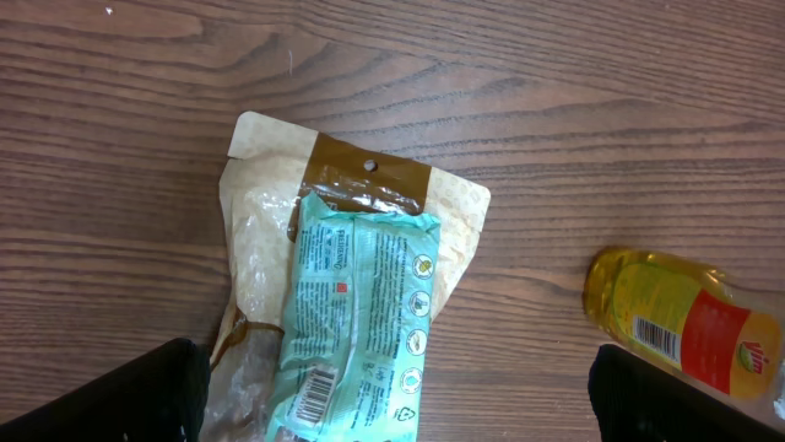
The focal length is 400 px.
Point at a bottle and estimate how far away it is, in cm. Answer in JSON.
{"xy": [664, 302], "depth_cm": 22.2}
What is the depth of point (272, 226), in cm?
20.8
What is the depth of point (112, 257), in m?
0.219
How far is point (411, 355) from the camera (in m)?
0.197
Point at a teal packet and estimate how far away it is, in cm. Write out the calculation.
Position in the image: (363, 268)
Edge pixels: (284, 316), (427, 333)
Size in the image = sqrt((427 - 284)**2 + (333 - 316)**2) = 144 px
Real size ~ 7.3 cm
Depth = focal length * real size / size in the image = 400 * 7.3 / 144 = 20.3 cm
